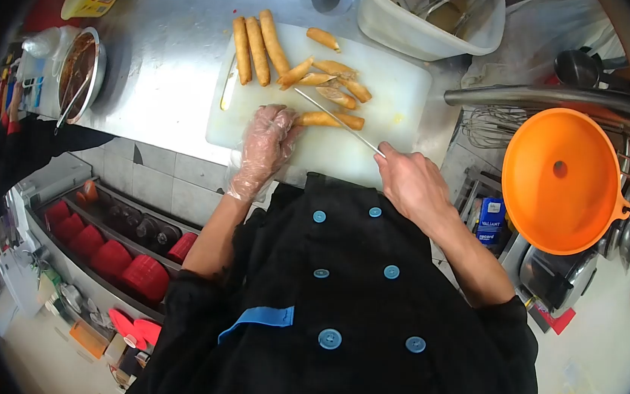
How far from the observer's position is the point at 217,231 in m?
0.351

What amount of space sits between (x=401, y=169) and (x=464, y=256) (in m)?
0.151

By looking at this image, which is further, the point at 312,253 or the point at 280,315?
the point at 312,253

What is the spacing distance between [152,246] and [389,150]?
5.001 feet

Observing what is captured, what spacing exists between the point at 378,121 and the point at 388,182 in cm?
14.9

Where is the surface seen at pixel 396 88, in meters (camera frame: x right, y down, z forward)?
(0.148, -0.200, 0.375)

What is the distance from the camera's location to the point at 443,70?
0.362 meters

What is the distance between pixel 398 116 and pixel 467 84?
17.9 centimetres

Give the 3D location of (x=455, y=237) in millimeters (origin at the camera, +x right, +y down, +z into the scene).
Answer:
(186, 54, 265)

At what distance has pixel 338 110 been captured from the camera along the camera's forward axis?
0.391 meters

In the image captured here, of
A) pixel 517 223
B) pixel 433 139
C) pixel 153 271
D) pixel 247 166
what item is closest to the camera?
pixel 517 223

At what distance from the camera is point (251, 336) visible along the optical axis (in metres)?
0.179

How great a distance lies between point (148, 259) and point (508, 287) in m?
1.459

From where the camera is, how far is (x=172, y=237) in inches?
47.04

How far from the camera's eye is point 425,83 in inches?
14.65

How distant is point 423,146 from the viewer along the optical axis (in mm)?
423

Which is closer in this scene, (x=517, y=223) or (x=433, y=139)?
(x=517, y=223)

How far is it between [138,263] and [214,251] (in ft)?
3.486

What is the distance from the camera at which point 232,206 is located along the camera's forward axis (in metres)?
0.366

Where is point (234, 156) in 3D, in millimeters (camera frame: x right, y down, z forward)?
(-143, -71, 389)

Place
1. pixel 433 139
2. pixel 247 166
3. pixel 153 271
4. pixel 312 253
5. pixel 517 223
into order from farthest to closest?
pixel 153 271
pixel 433 139
pixel 247 166
pixel 312 253
pixel 517 223

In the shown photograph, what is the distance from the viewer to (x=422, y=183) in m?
0.269
